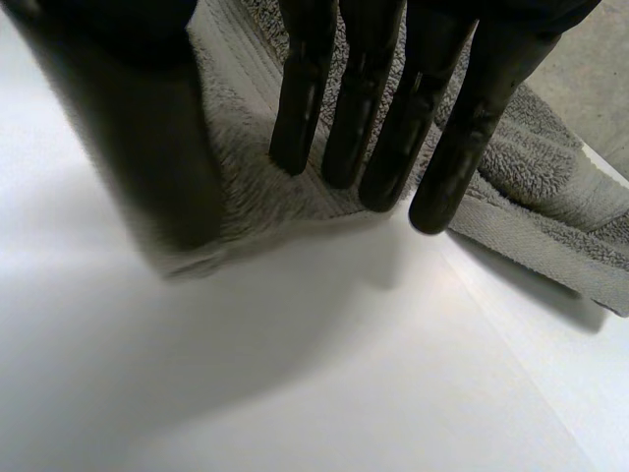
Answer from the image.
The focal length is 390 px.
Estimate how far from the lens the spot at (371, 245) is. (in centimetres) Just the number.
16.2
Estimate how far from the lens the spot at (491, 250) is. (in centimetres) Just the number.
19.6
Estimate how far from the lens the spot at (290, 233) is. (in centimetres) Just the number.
14.6
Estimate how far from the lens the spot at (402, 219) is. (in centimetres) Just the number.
17.9
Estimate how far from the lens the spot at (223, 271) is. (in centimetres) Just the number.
12.7
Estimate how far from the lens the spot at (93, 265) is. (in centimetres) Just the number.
11.2
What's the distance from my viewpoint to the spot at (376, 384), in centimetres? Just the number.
12.6
